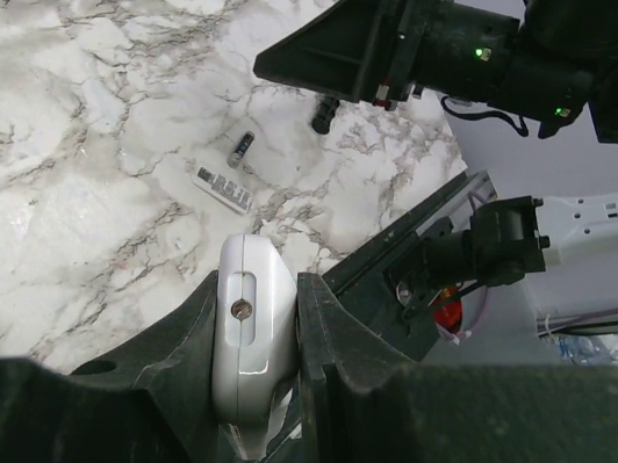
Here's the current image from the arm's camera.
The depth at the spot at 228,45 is 44 cm.
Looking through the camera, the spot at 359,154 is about 56 cm away.
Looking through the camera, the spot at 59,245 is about 28 cm away.
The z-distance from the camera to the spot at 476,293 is 69 cm.
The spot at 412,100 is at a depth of 70 cm.
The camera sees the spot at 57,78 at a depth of 31 cm.
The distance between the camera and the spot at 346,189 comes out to 52 cm.
